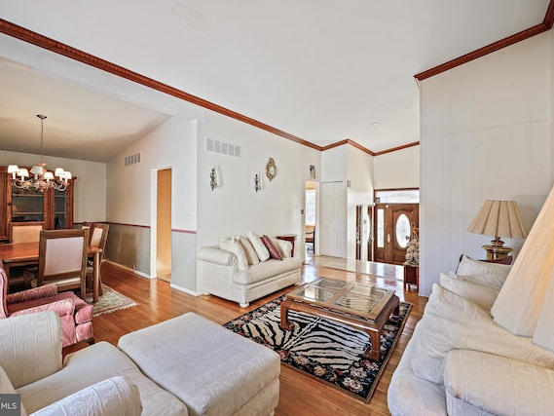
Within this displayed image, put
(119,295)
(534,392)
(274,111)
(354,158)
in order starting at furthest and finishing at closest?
(354,158) → (274,111) → (119,295) → (534,392)

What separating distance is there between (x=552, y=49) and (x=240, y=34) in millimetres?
3173

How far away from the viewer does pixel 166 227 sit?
488 cm

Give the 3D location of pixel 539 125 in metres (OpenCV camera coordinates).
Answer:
(2.83, -0.90, 2.86)

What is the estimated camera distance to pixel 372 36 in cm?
255

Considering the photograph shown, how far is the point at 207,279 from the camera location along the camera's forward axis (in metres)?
3.63

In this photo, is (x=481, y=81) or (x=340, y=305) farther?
(x=481, y=81)

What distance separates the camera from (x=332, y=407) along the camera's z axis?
1.66 m

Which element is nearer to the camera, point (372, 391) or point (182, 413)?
point (182, 413)

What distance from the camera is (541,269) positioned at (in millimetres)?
736

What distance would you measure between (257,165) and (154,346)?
378 cm

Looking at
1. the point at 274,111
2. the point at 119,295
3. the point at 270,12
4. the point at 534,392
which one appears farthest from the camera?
the point at 274,111

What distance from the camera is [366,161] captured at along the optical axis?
732cm

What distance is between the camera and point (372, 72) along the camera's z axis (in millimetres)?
3225

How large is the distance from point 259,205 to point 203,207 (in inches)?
51.8

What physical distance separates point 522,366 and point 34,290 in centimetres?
333

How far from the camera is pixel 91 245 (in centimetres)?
362

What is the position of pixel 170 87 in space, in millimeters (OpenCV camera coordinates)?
(-1450, -1640, 3331)

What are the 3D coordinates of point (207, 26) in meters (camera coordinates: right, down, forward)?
(-0.65, -1.68, 2.29)

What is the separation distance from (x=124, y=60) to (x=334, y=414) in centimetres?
374

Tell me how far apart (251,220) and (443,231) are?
9.79 ft

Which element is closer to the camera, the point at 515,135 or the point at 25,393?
the point at 25,393

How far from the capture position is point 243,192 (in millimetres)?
4544
